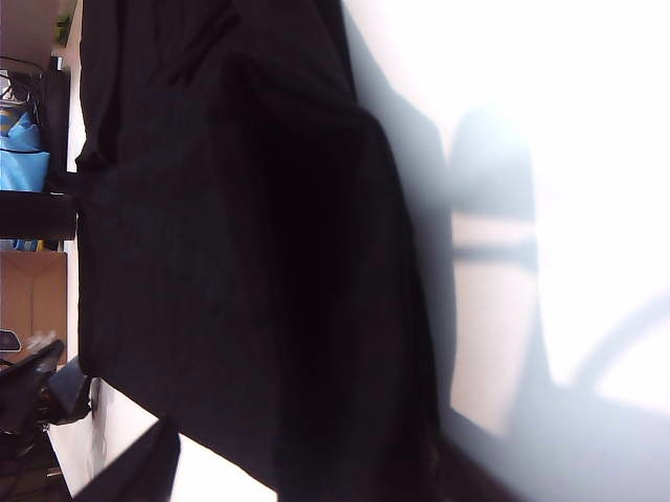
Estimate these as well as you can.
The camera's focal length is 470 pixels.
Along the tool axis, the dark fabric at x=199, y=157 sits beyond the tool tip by 6 in.
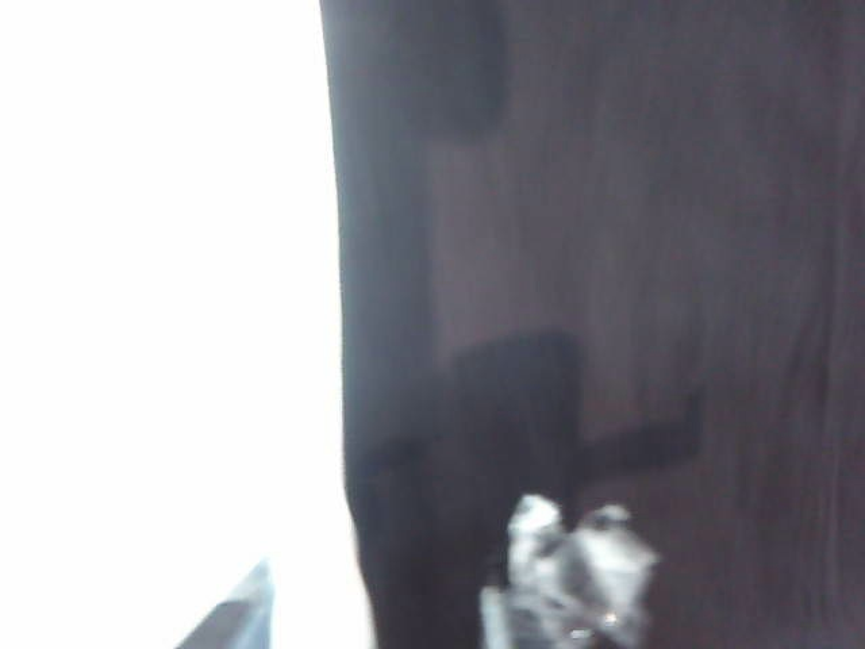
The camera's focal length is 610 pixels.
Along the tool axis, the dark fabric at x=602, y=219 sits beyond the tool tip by 3 in.
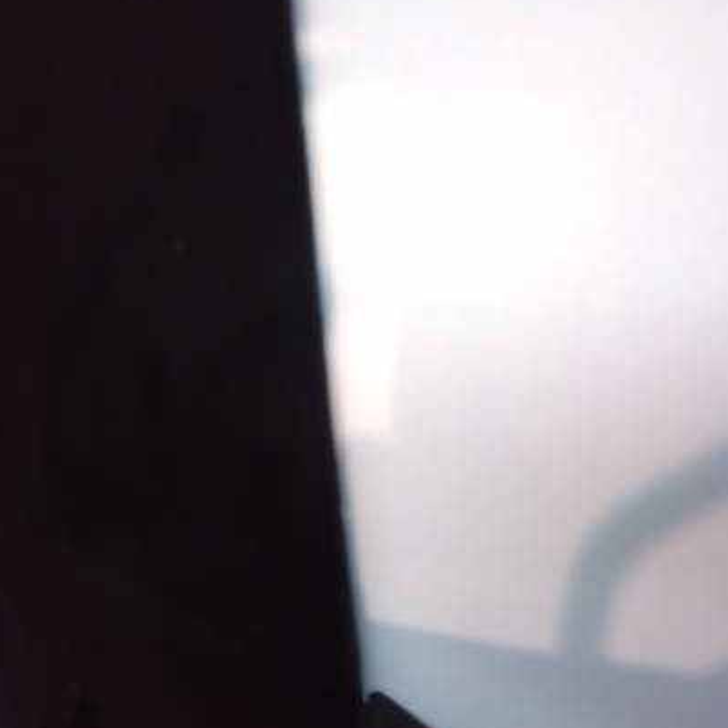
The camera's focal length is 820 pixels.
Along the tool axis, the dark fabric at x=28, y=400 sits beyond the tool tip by 2 in.
